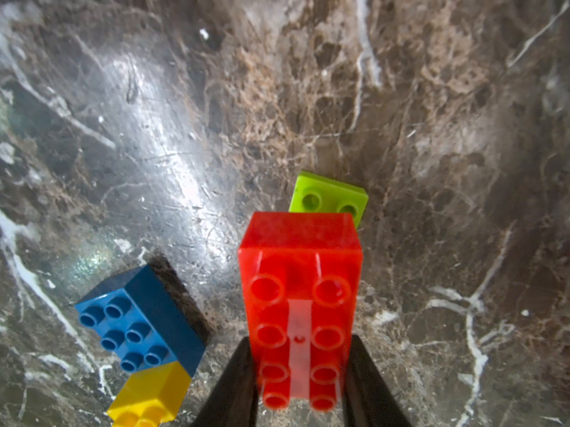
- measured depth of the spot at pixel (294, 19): 9 cm
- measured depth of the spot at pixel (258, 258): 6 cm
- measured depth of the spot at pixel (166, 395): 12 cm
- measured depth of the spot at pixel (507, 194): 10 cm
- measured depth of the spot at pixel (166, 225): 13 cm
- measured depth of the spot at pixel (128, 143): 11 cm
